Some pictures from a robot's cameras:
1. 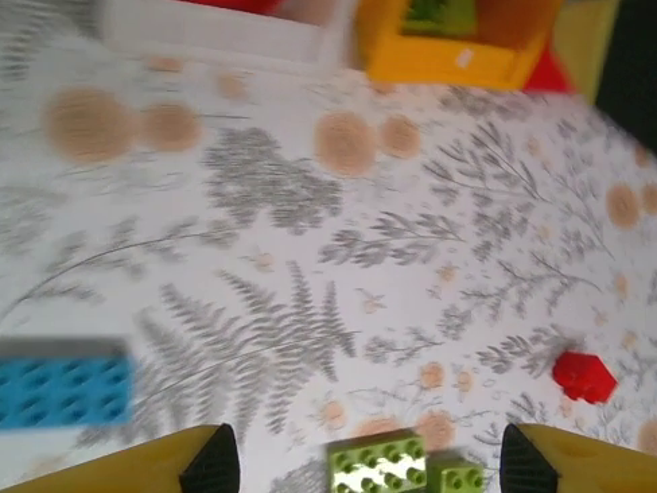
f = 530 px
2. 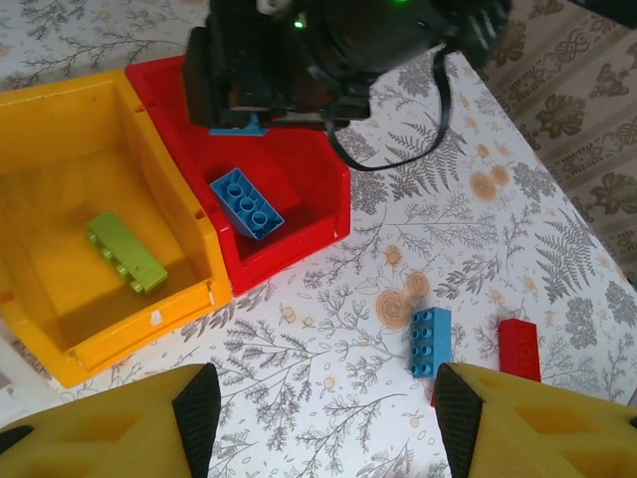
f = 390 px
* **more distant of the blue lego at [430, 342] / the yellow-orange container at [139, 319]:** blue lego
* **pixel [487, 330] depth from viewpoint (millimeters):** 412
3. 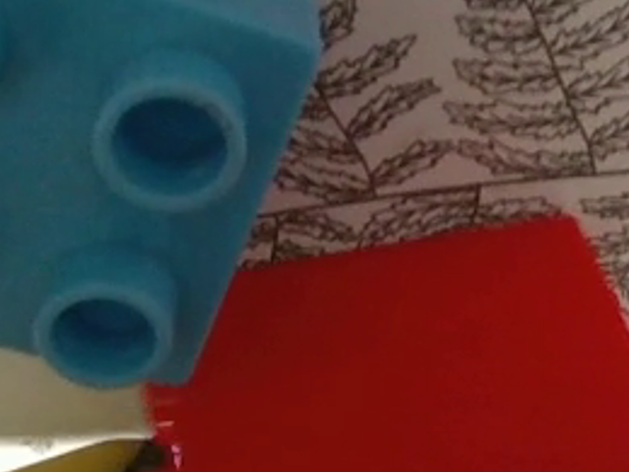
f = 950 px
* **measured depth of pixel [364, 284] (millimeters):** 88
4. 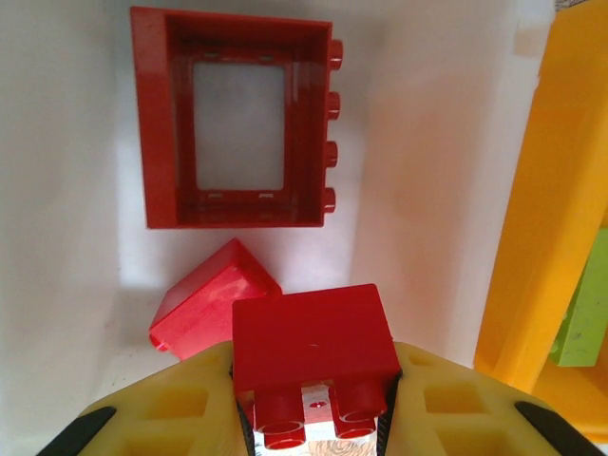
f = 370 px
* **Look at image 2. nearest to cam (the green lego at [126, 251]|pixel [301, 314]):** green lego at [126, 251]
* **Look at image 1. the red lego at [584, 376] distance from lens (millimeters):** 359
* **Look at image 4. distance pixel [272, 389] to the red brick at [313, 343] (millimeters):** 12
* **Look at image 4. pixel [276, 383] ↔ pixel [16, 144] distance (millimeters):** 135
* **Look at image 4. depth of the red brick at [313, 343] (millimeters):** 74
